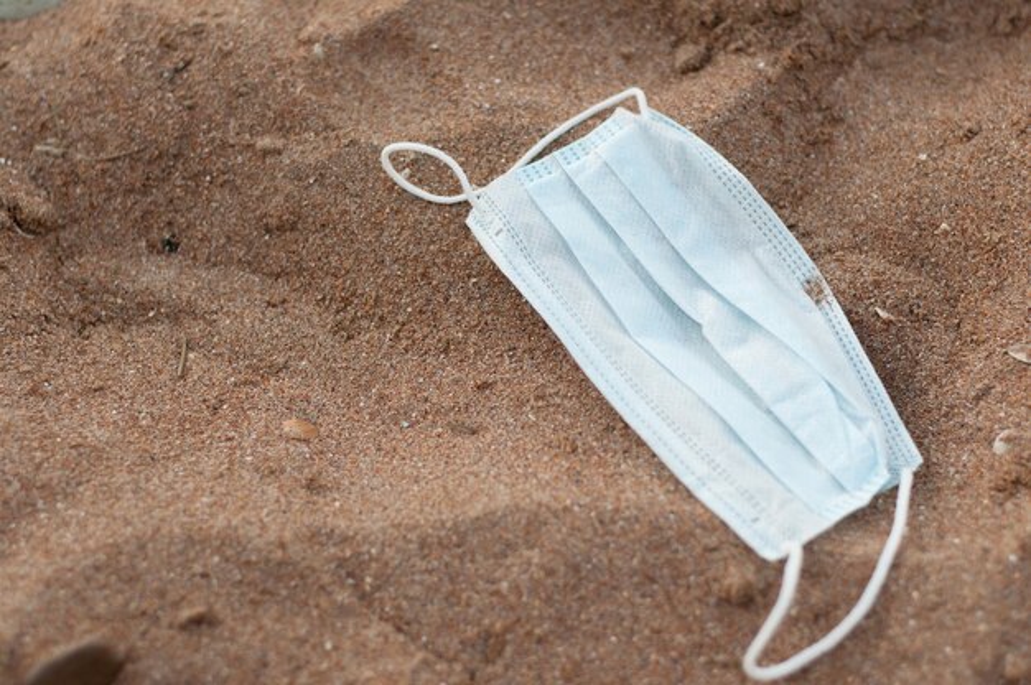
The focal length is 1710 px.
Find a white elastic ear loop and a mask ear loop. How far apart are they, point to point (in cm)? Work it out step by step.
White elastic ear loop: at (845, 621), depth ~ 55.6 cm
Mask ear loop: at (524, 160), depth ~ 65.7 cm
Offset across the image ~ 19.1 cm
Depth offset = 65.7 - 55.6 = 10.1 cm
Straight-line distance = sqrt(offset across the image**2 + depth offset**2) = sqrt(19.1**2 + 10.1**2) = 21.6 cm
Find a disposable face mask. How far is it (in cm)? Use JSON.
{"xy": [699, 331], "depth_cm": 62.3}
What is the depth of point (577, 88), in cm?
70.7
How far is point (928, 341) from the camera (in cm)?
63.6
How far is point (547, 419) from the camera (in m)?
0.622
